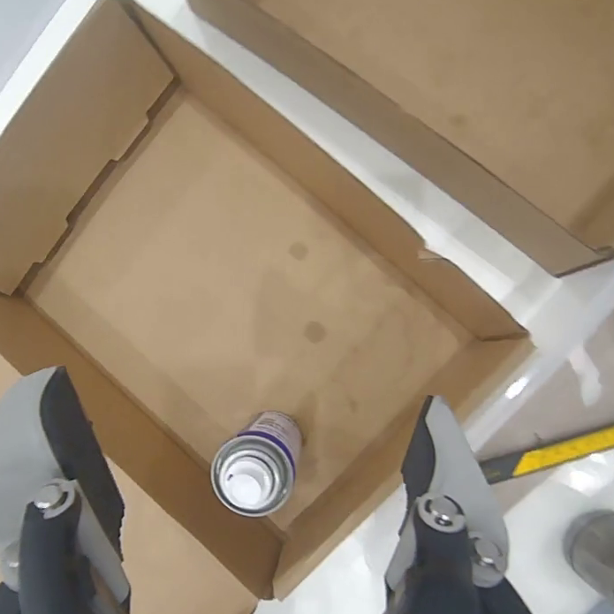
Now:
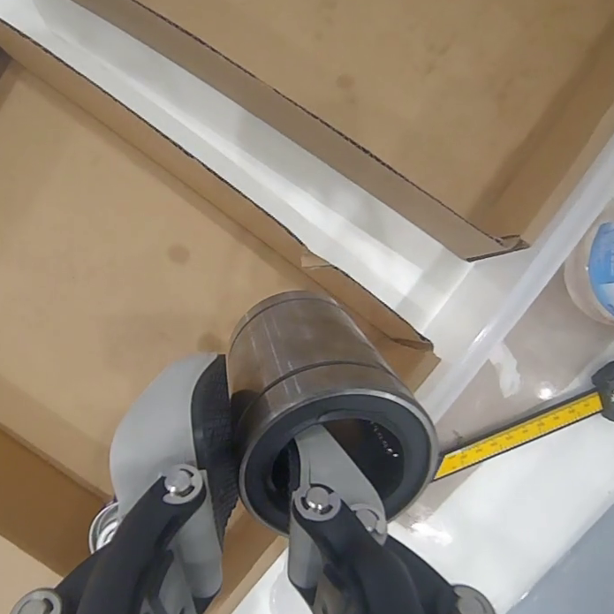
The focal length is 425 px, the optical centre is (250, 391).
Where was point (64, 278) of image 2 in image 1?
[196, 263]
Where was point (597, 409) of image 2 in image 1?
out of view
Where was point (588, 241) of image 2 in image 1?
out of view
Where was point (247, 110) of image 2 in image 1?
[373, 136]
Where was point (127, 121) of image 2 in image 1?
[280, 134]
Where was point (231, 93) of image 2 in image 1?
[362, 120]
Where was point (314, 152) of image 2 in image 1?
[429, 173]
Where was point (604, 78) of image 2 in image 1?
out of view
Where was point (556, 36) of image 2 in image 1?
out of view
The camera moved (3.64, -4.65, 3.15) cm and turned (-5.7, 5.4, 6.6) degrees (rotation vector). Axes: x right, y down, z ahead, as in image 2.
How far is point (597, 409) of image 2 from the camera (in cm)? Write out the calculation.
Same point in image 1: out of view, so can't triangulate
Estimated depth ≈ 24.8 cm
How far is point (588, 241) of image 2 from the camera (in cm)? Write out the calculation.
Same point in image 1: out of view, so can't triangulate
Estimated depth ≈ 21.5 cm
